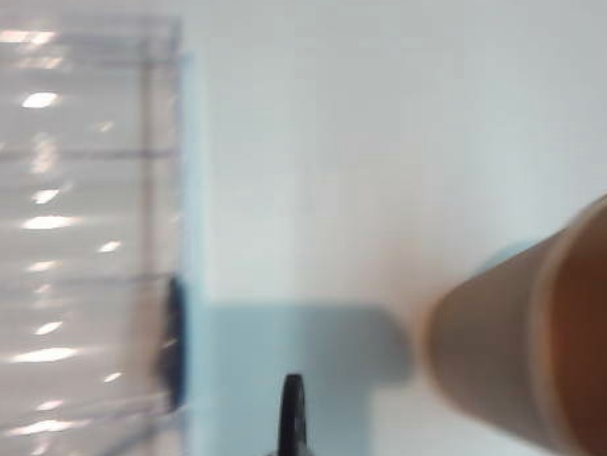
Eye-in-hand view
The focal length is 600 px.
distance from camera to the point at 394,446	21.3cm
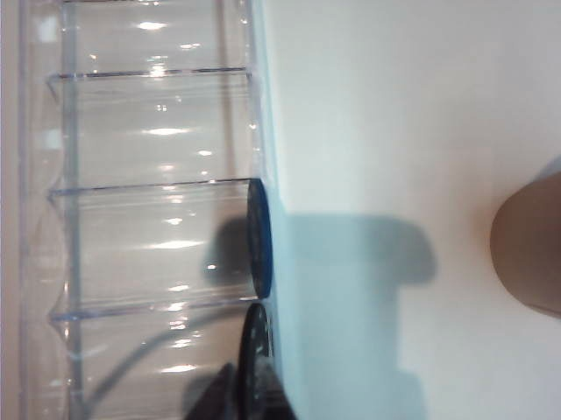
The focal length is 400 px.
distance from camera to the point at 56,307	14.0cm
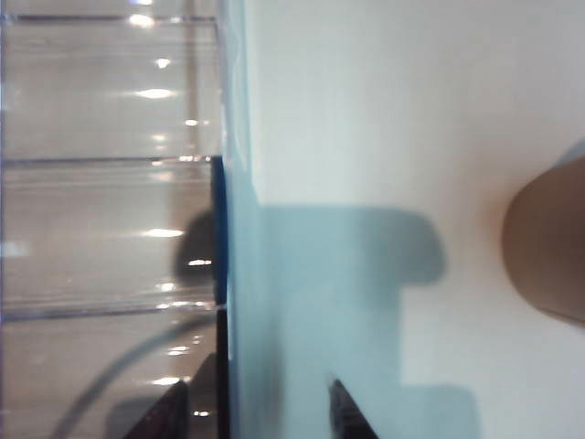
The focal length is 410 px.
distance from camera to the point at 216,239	12.8cm
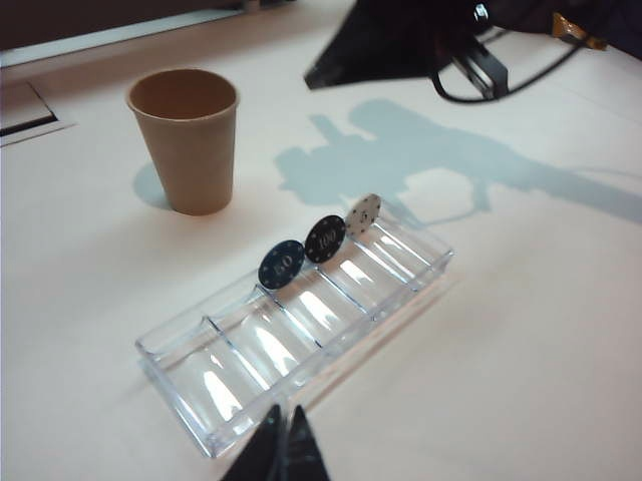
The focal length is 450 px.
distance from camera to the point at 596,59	64.2cm
